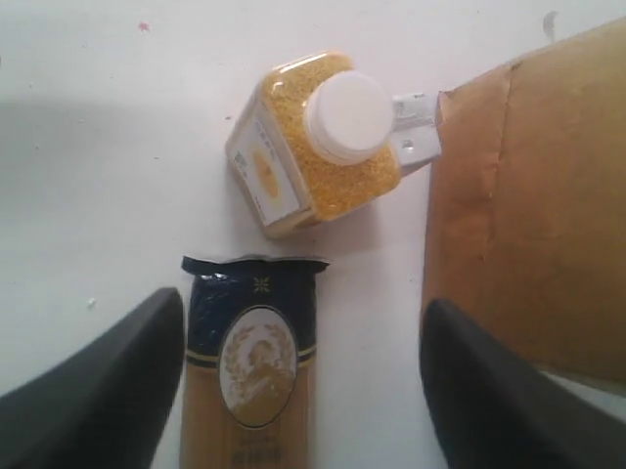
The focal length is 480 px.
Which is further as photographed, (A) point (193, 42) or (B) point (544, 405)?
(A) point (193, 42)

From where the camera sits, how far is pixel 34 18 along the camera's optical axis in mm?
329

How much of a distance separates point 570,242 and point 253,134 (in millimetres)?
176

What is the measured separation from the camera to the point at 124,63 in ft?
1.121

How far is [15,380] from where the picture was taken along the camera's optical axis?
0.943ft

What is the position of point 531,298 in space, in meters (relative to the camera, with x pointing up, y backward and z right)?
(-0.048, -0.271, 0.122)

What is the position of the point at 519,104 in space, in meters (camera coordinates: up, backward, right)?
(0.069, -0.309, 0.132)

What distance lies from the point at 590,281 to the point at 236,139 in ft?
0.696

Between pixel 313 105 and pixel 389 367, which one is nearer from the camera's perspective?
pixel 313 105

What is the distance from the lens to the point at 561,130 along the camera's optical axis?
0.892 ft

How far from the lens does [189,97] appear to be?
35.1cm

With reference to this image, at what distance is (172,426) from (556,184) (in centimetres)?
27.1

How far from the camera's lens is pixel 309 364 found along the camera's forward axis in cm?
32.6

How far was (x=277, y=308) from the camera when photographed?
31.8cm

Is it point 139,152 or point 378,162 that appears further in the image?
point 139,152

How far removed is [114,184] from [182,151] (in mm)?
50

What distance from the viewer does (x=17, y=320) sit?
293 millimetres

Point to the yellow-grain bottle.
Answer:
(333, 136)
